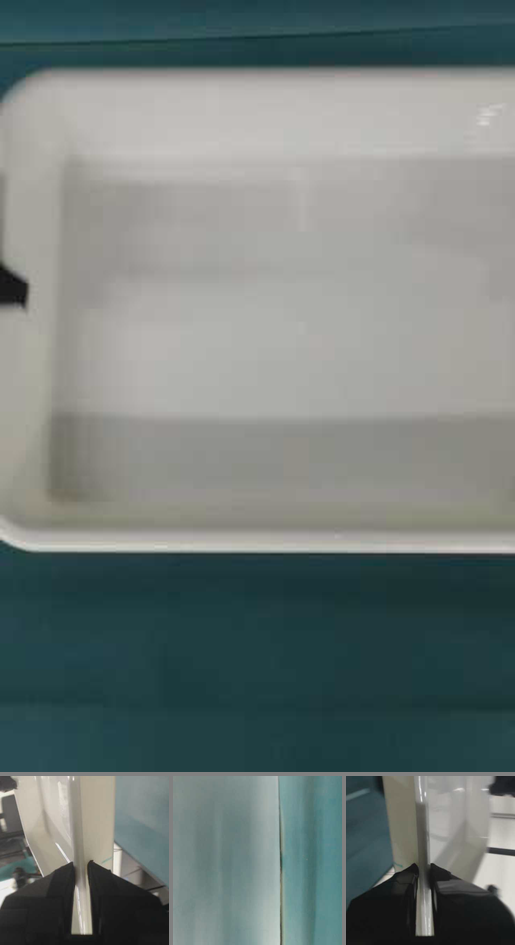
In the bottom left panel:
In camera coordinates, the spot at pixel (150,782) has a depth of 619 mm.
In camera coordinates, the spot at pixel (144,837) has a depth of 708 mm.
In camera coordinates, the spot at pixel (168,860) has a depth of 629 mm.
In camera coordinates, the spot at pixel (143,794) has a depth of 657 mm.
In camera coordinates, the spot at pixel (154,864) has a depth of 693 mm.
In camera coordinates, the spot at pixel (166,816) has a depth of 594 mm.
